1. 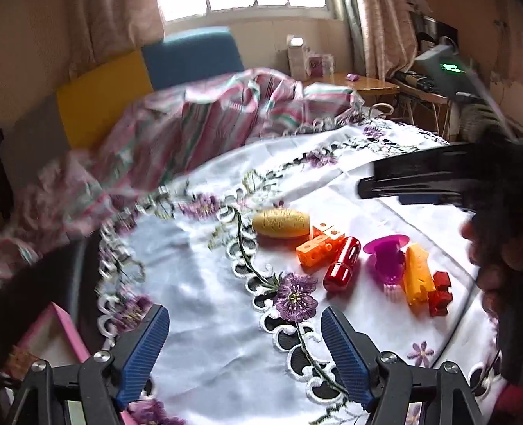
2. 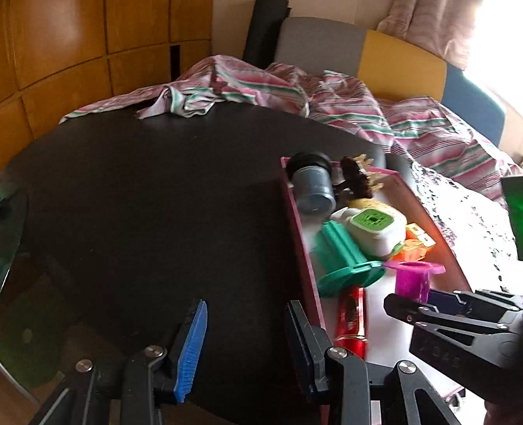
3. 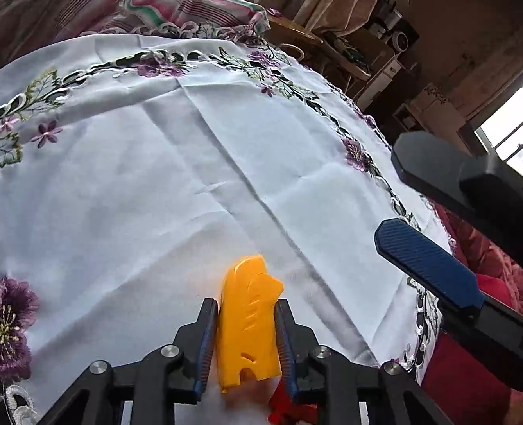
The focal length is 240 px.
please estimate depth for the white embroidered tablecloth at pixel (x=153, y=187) 0.150 meters
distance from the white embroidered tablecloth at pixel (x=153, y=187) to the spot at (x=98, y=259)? 0.061 meters
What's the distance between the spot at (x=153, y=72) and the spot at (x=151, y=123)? 0.095 meters
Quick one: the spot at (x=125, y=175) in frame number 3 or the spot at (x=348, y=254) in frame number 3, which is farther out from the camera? the spot at (x=348, y=254) in frame number 3
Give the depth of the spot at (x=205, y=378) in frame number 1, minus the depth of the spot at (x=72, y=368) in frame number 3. 0.104 meters
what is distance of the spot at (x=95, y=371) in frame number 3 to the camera 0.053 meters
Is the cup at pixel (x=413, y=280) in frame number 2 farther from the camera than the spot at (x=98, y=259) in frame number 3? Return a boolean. true
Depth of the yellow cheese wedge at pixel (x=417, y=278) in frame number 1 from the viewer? 0.205 meters
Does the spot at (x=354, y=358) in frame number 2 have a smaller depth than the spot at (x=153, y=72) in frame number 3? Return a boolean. true
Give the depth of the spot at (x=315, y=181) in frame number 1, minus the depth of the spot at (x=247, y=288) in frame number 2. 0.191 meters
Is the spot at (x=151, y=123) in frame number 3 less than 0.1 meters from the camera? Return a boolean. false
